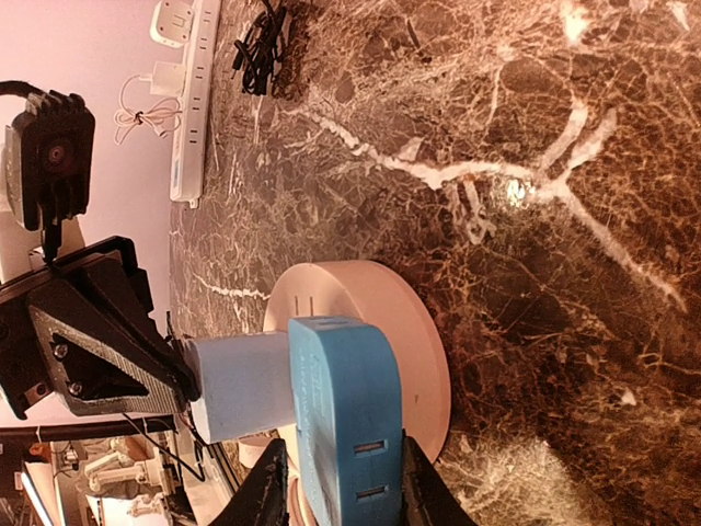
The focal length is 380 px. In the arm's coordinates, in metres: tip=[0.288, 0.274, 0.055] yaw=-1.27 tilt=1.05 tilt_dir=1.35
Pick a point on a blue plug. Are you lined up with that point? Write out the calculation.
Blue plug: at (345, 416)
Spot straight below the gripper: (425, 424)
Offset right in the image ~ 0.014 m, ignoring height (the point only appears left of the landing spot because of the viewpoint)
Offset up in the image ~ 0.018 m
Image right, in the arm's axes = (cos(yaw), sin(yaw)) = (cos(-1.27), sin(-1.27)) = (0.296, -0.955)
Image up, in the arm's axes = (-sin(yaw), cos(yaw)) = (0.955, 0.296)
Move = offset right * image right + offset up * image up = 0.014 * (0.296, -0.955) + 0.018 * (0.955, 0.296) = (0.021, -0.008) m
Target = tip + move = (0.288, 0.274) + (0.021, -0.008) = (0.309, 0.266) m
Length of the move = sqrt(0.021**2 + (-0.008)**2) = 0.022 m
Lined up (within 0.02 m)? 0.022 >= 0.02, so no
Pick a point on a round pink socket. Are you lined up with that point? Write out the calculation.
Round pink socket: at (408, 318)
Spot straight below the gripper: (425, 424)
Offset right in the image ~ -0.014 m
Offset up in the image ~ 0.034 m
Image right, in the arm's axes = (cos(yaw), sin(yaw)) = (cos(-1.27), sin(-1.27)) = (0.296, -0.955)
Image up, in the arm's axes = (-sin(yaw), cos(yaw)) = (0.955, 0.296)
Move = offset right * image right + offset up * image up = -0.014 * (0.296, -0.955) + 0.034 * (0.955, 0.296) = (0.028, 0.023) m
Target = tip + move = (0.288, 0.274) + (0.028, 0.023) = (0.316, 0.297) m
Length of the move = sqrt(0.028**2 + 0.023**2) = 0.036 m
Lined up (within 0.02 m)? 0.036 >= 0.02, so no
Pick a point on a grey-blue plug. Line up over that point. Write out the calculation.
Grey-blue plug: at (241, 384)
Spot straight below the gripper: (425, 424)
Offset right in the image ~ -0.057 m
Offset up in the image ~ 0.005 m
Image right, in the arm's axes = (cos(yaw), sin(yaw)) = (cos(-1.27), sin(-1.27)) = (0.296, -0.955)
Image up, in the arm's axes = (-sin(yaw), cos(yaw)) = (0.955, 0.296)
Move = offset right * image right + offset up * image up = -0.057 * (0.296, -0.955) + 0.005 * (0.955, 0.296) = (-0.012, 0.056) m
Target = tip + move = (0.288, 0.274) + (-0.012, 0.056) = (0.276, 0.330) m
Length of the move = sqrt((-0.012)**2 + 0.056**2) = 0.057 m
Lined up already (within 0.02 m)? 0.057 >= 0.02, so no
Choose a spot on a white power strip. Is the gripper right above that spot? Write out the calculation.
White power strip: at (192, 99)
Spot straight below the gripper: (425, 424)
Offset right in the image ~ -0.353 m
Offset up in the image ~ 0.252 m
Image right, in the arm's axes = (cos(yaw), sin(yaw)) = (cos(-1.27), sin(-1.27)) = (0.296, -0.955)
Image up, in the arm's axes = (-sin(yaw), cos(yaw)) = (0.955, 0.296)
Move = offset right * image right + offset up * image up = -0.353 * (0.296, -0.955) + 0.252 * (0.955, 0.296) = (0.136, 0.412) m
Target = tip + move = (0.288, 0.274) + (0.136, 0.412) = (0.424, 0.686) m
Length of the move = sqrt(0.136**2 + 0.412**2) = 0.434 m
Lined up (within 0.02 m)? 0.434 >= 0.02, so no
